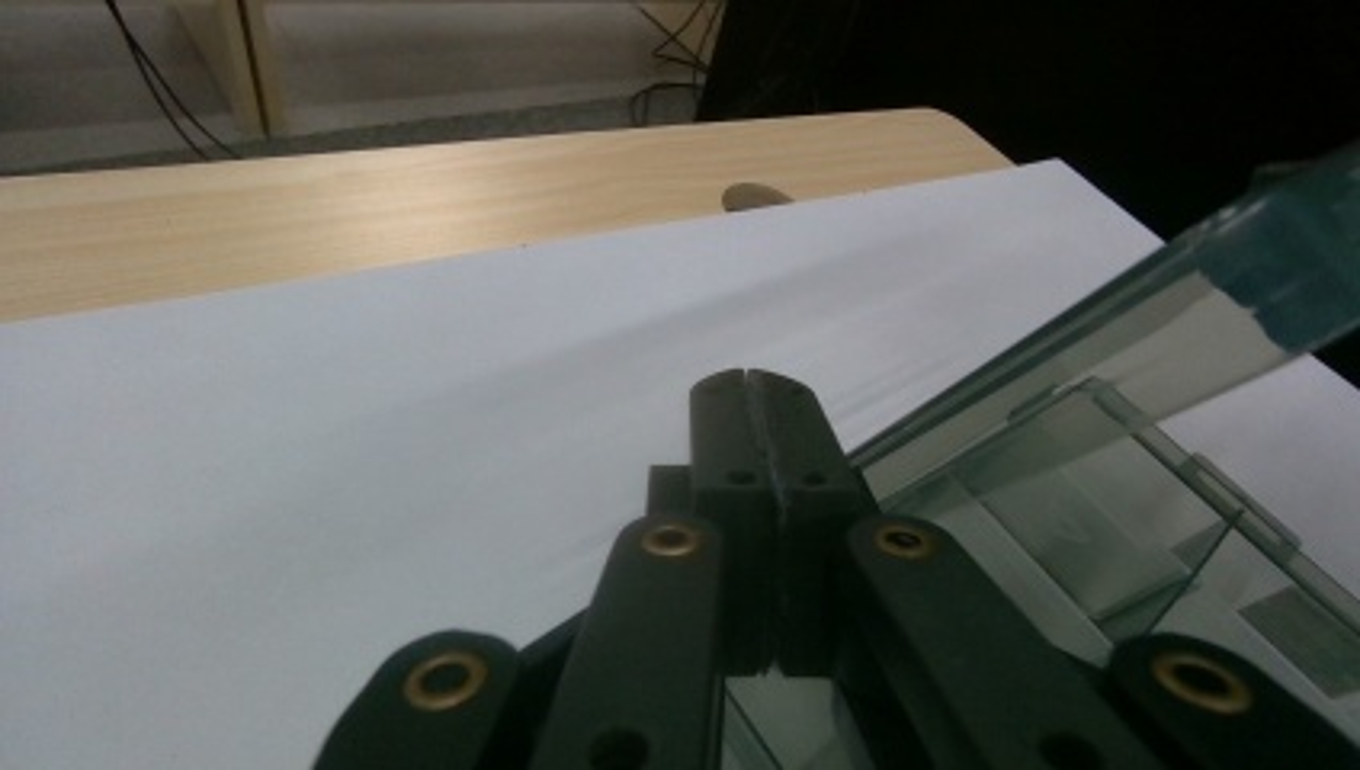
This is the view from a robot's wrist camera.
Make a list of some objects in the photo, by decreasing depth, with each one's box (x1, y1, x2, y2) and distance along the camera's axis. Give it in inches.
1. black cable: [106, 0, 241, 160], 51.0 in
2. white paper sheet: [0, 164, 1158, 770], 7.1 in

